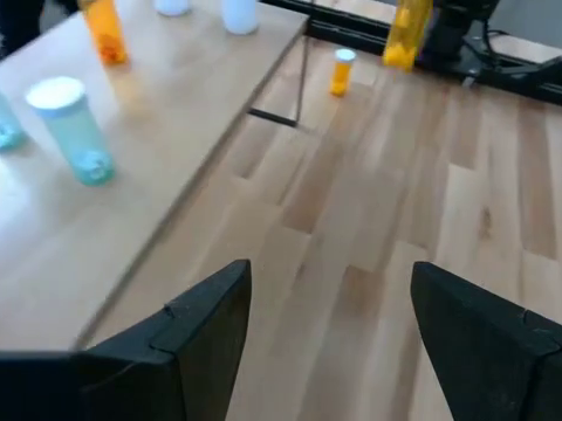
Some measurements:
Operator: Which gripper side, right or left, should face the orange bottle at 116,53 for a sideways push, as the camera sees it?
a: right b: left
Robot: b
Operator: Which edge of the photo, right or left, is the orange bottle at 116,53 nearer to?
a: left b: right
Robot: a
